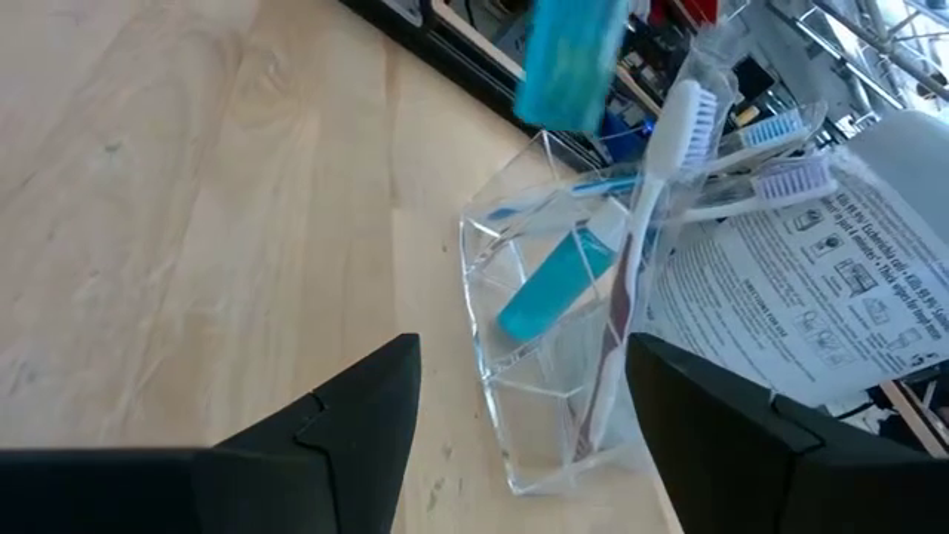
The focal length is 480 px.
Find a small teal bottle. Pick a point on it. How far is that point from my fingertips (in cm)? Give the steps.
Where the fingertips would meet: at (523, 351), depth ≈ 10.9 cm
Small teal bottle: at (558, 282), depth ≈ 25.4 cm
Ahead = object depth − fingertip depth = 25.4 − 10.9 = 14.5 cm
Right of the fingertips ≈ 3.2 cm
Down from the fingertips ≈ -1.2 cm
Straight-line distance = √(ahead² + right² + down²) = √(14.5² + 3.2² + (-1.2)²) = 14.9 cm
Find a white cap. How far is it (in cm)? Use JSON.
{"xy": [608, 224], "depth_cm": 24.1}
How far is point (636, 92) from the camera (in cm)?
222.3
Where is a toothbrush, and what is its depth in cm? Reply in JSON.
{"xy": [792, 183], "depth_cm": 21.6}
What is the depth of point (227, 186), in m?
0.203
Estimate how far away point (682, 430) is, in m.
0.082
